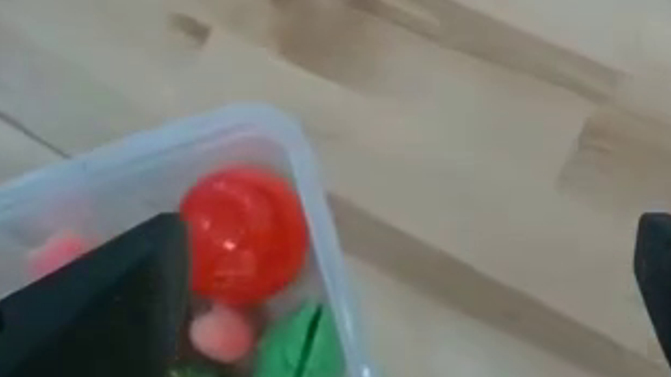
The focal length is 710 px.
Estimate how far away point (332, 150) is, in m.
0.312
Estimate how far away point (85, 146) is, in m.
0.336
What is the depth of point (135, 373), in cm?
8.5
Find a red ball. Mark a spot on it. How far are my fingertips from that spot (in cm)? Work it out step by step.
Where the fingertips would meet: pixel (437, 247), depth: about 10.9 cm
Red ball: pixel (245, 232), depth: about 26.6 cm
Ahead = object depth - fingertip depth = 26.6 - 10.9 = 15.7 cm
Right of the fingertips: about -5.7 cm
Down from the fingertips: about 2.1 cm
Distance = sqrt(ahead^2 + right^2 + down^2) = sqrt(15.7^2 + (-5.7)^2 + 2.1^2) = 16.8 cm
